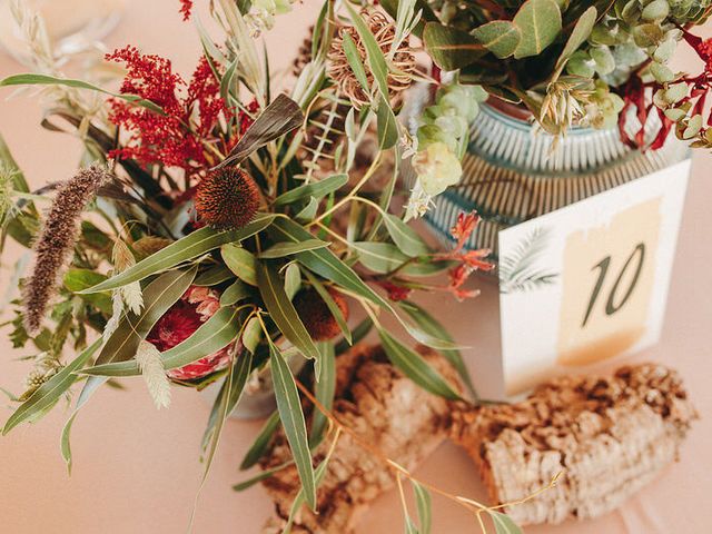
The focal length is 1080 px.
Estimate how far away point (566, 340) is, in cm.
72.4
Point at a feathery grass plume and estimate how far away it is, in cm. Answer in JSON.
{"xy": [58, 241], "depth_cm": 54.1}
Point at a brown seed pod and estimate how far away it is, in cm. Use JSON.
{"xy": [385, 43], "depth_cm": 55.1}
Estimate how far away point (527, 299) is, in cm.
68.4
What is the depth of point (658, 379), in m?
0.700
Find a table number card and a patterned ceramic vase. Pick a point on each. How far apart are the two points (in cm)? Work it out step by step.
Table number card: pixel (587, 278), depth ≈ 69.7 cm
Patterned ceramic vase: pixel (537, 171), depth ≈ 68.2 cm
Difference across the image ≈ 7.6 cm
Depth difference = 69.7 − 68.2 = 1.5 cm
Total distance = √(difference across the image² + depth difference²) = √(7.6² + 1.5²) = 7.7 cm
